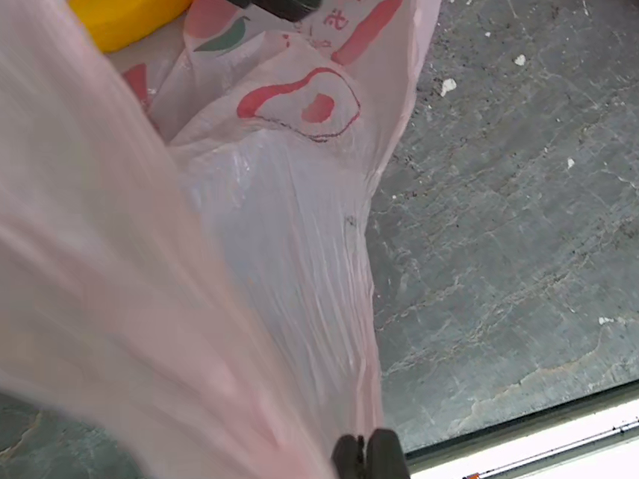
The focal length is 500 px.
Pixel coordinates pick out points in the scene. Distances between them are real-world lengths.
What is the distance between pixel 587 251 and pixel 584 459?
11.0 cm

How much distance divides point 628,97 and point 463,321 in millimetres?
176

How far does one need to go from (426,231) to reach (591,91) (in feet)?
0.46

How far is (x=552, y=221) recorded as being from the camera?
0.30 m

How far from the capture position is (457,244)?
0.997ft

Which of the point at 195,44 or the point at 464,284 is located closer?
the point at 464,284

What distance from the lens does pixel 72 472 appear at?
0.31 metres

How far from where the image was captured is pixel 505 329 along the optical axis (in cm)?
29.5

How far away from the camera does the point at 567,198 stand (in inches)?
11.81

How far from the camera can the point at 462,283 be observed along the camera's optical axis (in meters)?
0.30

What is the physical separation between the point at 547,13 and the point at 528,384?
0.744 feet

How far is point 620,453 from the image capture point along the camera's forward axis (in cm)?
28.1

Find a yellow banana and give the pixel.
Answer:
(132, 3)

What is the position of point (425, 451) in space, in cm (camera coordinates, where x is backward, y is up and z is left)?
(-29.6, -11.2, -6.2)

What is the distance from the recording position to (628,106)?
30.3cm

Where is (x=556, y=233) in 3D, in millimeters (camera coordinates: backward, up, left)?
(-298, 5, -147)
